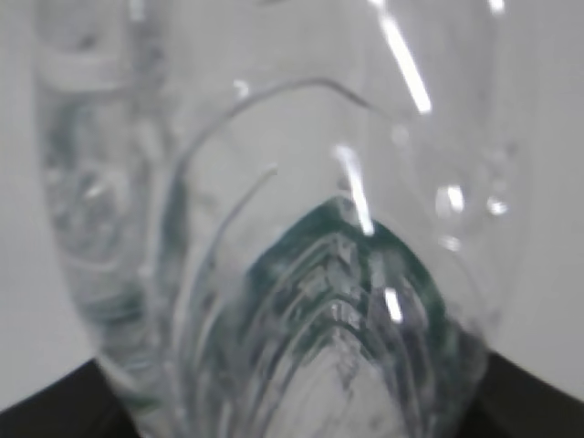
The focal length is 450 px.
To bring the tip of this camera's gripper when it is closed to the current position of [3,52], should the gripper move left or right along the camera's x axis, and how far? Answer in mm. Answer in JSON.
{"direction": "left", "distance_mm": 160}

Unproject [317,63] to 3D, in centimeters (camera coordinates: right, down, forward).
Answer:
(1.9, -11.3, 36.3)

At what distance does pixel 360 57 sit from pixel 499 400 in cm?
33.6

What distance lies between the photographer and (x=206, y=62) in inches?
13.74

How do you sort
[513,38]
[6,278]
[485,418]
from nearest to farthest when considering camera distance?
[485,418] → [6,278] → [513,38]

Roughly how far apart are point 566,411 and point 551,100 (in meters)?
0.36

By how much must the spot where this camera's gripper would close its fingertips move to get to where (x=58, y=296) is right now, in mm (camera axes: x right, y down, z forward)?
(-166, 41, 199)

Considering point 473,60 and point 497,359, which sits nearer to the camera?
point 497,359

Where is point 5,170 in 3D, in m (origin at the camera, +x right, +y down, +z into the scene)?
(-0.169, -0.019, 0.266)

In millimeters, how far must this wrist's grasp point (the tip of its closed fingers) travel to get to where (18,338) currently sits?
259

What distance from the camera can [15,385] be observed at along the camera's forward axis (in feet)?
0.99

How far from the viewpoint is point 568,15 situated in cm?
36.0

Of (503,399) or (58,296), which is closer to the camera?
(503,399)

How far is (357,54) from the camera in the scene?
36.8 centimetres

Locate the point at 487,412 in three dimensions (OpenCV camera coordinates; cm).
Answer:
(2.7, 2.9, 6.3)

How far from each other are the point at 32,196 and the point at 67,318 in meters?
0.10

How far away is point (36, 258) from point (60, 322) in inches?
2.30

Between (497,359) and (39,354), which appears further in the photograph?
(39,354)

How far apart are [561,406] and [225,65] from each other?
0.33 meters

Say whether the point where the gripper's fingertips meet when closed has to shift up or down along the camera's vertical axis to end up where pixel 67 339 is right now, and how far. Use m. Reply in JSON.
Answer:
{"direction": "down", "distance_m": 0.077}

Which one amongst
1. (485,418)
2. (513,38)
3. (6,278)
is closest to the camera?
(485,418)

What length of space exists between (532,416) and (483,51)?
37.0 centimetres

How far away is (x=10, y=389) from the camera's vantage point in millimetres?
298

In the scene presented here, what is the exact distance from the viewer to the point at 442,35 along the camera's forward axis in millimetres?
370

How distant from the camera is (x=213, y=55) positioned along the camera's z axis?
0.35 metres

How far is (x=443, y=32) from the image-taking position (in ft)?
1.22

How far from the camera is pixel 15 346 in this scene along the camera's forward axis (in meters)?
0.30
